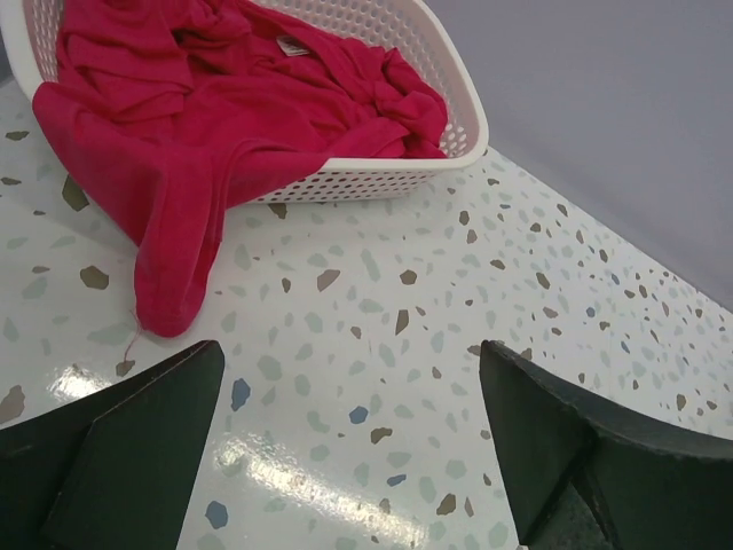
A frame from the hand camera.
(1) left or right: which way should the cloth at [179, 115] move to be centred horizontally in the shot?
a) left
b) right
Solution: b)
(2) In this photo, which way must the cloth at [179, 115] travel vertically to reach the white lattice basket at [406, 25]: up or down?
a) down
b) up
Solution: b)
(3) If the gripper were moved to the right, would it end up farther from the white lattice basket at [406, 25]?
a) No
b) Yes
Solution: a)
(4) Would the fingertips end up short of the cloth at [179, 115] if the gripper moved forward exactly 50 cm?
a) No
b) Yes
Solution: a)
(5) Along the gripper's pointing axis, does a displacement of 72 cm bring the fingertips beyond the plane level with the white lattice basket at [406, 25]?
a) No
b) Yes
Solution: b)
